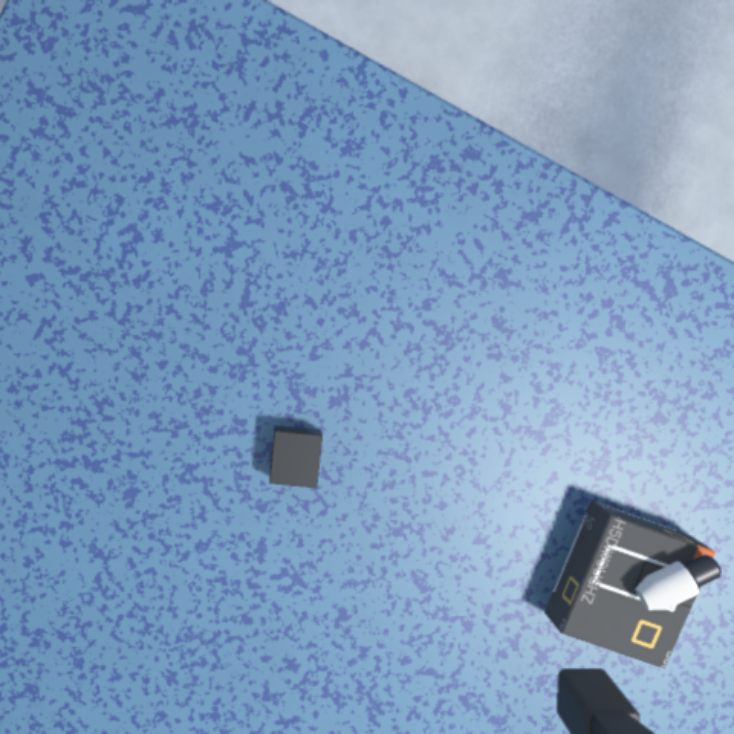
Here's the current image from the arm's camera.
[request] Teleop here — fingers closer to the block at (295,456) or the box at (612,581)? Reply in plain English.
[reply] The block is the nearer one.
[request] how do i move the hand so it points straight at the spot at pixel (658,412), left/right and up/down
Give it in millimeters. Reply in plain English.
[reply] That's 188 millimeters right and 3 millimeters up.
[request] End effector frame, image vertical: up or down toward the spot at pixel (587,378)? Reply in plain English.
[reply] Up in the wrist-cam view.
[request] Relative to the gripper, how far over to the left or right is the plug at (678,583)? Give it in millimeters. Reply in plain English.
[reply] 182 millimeters right, approximately.
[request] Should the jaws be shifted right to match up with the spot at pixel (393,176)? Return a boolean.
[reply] True
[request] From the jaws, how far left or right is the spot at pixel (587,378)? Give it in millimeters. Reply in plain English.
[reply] Approximately 153 millimeters right.
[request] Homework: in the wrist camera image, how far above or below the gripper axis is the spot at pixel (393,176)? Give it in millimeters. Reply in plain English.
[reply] Around 114 millimeters up, I think.
